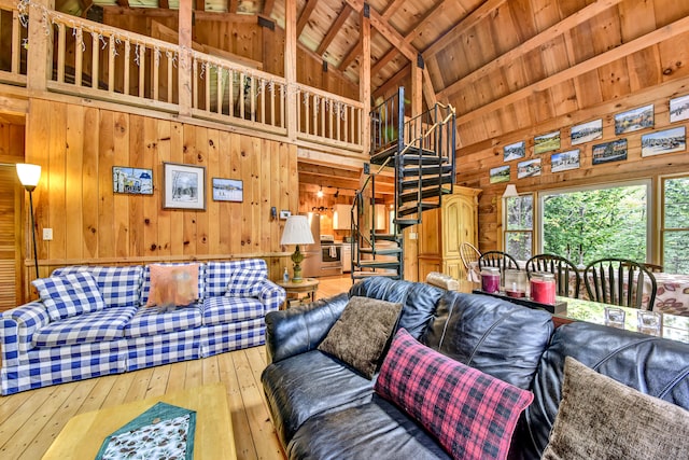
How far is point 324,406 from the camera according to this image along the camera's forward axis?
1.22 metres

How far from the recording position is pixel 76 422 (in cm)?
116

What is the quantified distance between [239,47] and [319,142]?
2922 millimetres

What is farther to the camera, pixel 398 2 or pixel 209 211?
pixel 398 2

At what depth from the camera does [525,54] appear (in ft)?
13.3

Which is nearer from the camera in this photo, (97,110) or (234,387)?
(234,387)

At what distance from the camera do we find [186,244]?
3361 millimetres

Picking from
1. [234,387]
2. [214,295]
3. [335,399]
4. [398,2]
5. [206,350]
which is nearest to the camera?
[335,399]

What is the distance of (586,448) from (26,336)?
3.25 m

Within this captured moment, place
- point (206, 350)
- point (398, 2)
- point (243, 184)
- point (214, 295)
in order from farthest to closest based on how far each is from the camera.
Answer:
point (398, 2), point (243, 184), point (214, 295), point (206, 350)

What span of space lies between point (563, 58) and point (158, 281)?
18.9 feet

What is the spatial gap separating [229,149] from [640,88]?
5.22 m

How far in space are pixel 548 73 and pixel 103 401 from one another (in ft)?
20.2

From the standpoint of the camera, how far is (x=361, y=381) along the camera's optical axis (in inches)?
54.8

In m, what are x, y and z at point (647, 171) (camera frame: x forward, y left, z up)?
(3.29, -3.67, 0.70)

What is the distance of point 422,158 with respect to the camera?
12.5 ft

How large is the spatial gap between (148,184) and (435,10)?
16.3ft

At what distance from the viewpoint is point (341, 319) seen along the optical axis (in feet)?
5.79

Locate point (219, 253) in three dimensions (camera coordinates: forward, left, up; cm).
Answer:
(352, 162, -31)

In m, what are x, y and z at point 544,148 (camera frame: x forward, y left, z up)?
(4.24, -3.11, 1.27)

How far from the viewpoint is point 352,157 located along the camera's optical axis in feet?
15.3

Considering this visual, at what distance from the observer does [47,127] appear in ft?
9.12

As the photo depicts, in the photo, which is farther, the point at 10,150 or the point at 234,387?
the point at 10,150
